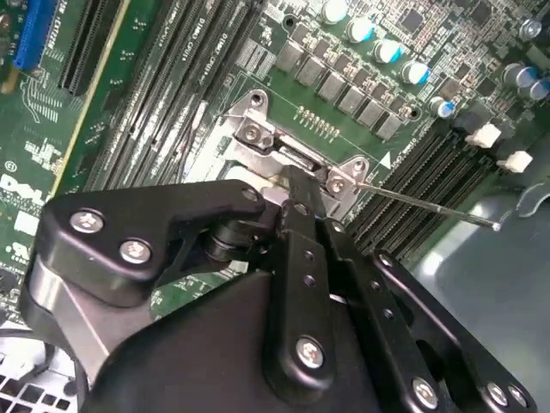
the surface at x=397, y=75 distance from the surface at x=374, y=323:
11.1 centimetres.
the surface at x=430, y=400 depth from viewpoint:
6.5 centimetres.
the surface at x=329, y=398 ↔ the surface at x=351, y=45 distance:
13.0 centimetres.
farthest of the surface at x=397, y=75 and the surface at x=375, y=261:
The surface at x=397, y=75.
real distance the surface at x=461, y=228 to the surface at x=430, y=400:
13.4 centimetres.
depth reading for the surface at x=351, y=45:
14.0 centimetres.
distant one of the surface at x=329, y=398, the surface at x=461, y=228:
The surface at x=461, y=228.
camera-to-surface at x=374, y=323 distance:
8.0 centimetres.
